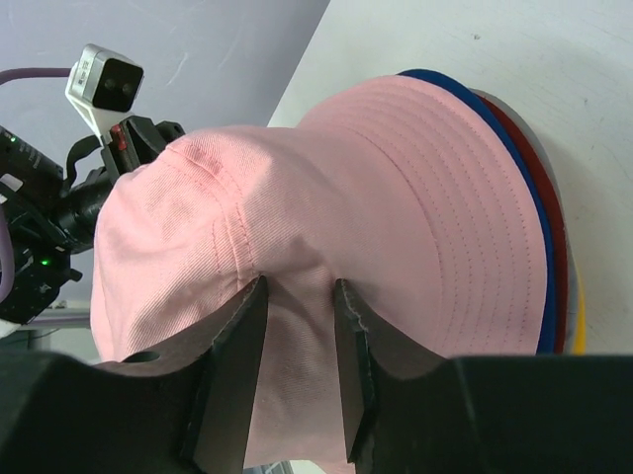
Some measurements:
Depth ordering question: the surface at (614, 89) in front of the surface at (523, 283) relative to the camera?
no
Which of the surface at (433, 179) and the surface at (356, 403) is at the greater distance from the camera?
the surface at (433, 179)
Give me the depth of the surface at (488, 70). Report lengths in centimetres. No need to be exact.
33 centimeters
